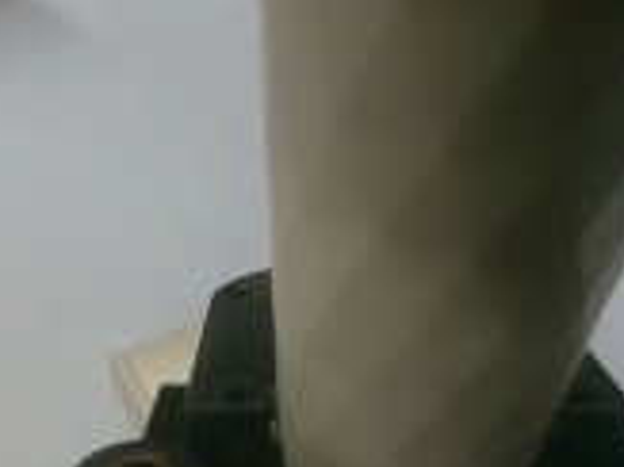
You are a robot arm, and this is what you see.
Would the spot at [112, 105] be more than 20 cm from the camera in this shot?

yes

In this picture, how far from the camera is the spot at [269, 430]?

I'd estimate 0.079 m.

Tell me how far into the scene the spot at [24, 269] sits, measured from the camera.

Around 0.297 m.

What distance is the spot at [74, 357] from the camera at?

It's roughly 0.271 m from the lens.

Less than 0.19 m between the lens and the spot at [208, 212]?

no

